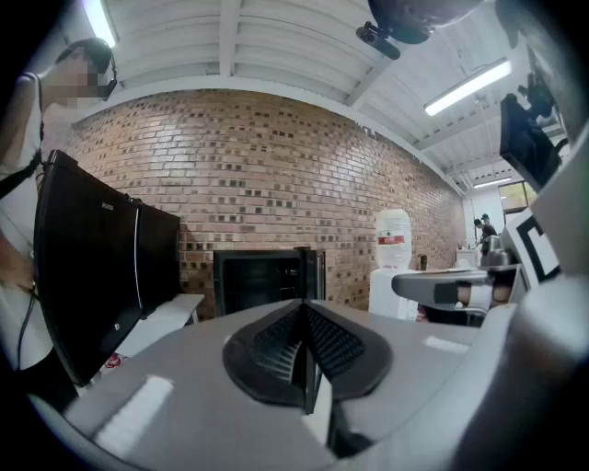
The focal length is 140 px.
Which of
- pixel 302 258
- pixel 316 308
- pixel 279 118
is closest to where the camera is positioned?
pixel 316 308

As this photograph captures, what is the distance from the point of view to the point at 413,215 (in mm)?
1473

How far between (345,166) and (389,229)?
2.152 ft

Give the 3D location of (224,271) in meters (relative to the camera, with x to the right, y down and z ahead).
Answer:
(-0.254, 0.134, 0.448)

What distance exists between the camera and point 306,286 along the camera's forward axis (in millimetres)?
539

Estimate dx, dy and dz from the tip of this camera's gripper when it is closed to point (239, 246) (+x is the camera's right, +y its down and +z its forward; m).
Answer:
(-0.350, 0.021, 0.694)

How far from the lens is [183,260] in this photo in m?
0.68

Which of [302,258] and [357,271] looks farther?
[357,271]

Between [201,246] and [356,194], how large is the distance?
1.24m

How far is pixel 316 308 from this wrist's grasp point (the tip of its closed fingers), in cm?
1.6

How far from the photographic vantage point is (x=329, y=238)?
1.01m

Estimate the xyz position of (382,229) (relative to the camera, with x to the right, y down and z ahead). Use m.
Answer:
(0.607, -0.031, 0.891)

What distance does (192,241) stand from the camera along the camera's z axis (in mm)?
711

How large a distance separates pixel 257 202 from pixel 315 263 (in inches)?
22.00

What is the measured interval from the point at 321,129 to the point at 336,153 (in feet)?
0.87

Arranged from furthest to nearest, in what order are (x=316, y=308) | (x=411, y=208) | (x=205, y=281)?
1. (x=411, y=208)
2. (x=205, y=281)
3. (x=316, y=308)

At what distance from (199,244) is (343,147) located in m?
1.39

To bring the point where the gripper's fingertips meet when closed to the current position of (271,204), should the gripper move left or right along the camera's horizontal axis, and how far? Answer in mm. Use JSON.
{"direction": "left", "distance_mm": 173}

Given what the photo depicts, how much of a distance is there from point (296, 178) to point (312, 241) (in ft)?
1.51

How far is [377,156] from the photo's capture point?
4.261 feet

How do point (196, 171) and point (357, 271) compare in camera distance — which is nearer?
point (196, 171)

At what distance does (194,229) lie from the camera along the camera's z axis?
71.8 centimetres

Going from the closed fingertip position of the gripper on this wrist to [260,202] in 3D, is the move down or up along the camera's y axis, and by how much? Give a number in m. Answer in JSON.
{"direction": "up", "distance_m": 0.253}

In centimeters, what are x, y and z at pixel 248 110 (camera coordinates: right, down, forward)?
(-37.5, -97.7, 85.6)

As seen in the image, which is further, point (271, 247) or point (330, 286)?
point (330, 286)

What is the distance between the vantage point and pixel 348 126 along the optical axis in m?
1.19

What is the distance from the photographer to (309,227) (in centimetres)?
96.4
